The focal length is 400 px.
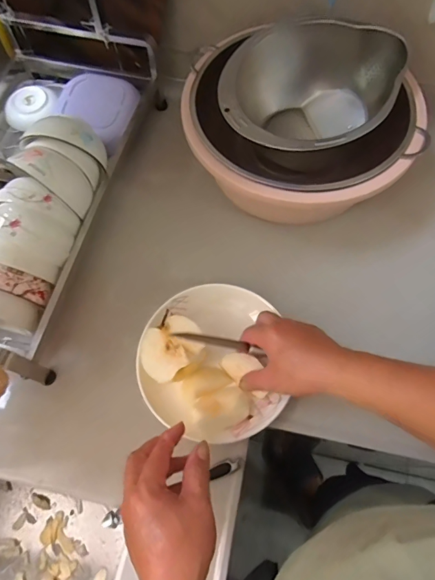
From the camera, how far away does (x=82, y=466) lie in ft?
1.727

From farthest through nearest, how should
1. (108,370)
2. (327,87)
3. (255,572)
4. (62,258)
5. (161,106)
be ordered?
(255,572), (161,106), (327,87), (108,370), (62,258)

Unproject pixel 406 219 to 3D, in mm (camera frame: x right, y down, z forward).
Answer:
(320, -120, 673)

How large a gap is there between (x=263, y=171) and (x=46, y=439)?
1.644 feet

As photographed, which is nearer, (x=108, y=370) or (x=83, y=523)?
(x=108, y=370)

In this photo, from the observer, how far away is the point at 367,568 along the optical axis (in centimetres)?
26.6

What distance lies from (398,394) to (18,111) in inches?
27.91

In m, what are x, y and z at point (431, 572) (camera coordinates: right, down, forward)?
(0.134, 0.176, 0.248)

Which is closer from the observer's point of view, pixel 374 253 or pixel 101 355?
pixel 101 355

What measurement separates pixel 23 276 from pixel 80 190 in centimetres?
14.7

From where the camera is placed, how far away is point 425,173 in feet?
2.169

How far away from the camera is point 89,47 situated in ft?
2.270

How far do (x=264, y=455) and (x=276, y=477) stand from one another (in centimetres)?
6.9

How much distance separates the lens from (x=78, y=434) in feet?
1.769

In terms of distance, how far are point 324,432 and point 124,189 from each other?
515 millimetres

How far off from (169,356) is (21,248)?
0.224 meters

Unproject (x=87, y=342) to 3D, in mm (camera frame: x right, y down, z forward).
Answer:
(-198, 79, 607)

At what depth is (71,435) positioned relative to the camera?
0.536 metres

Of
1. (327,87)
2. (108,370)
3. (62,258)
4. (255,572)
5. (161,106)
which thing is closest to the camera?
(62,258)

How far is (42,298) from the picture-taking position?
19.92 inches

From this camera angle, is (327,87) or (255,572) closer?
(327,87)

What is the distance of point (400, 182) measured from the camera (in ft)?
2.224

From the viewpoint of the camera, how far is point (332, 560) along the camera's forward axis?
11.62 inches
